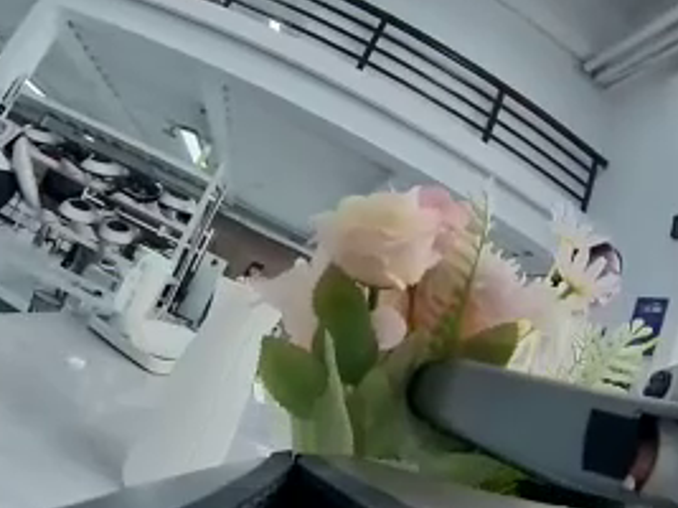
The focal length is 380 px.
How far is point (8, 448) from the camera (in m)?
0.303
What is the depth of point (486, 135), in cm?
320.9
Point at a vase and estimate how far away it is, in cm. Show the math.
Position in the image: (199, 394)
Edge pixels: (173, 373), (245, 412)
Apparent span = sqrt((245 - 173)^2 + (412 - 373)^2) = 82 px
Real span ≈ 8.1 cm
Depth = focal length * real span / apparent span = 380 * 8.1 / 82 = 37.5 cm
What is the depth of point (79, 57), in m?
3.793
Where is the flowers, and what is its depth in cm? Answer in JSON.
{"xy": [389, 267], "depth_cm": 13.2}
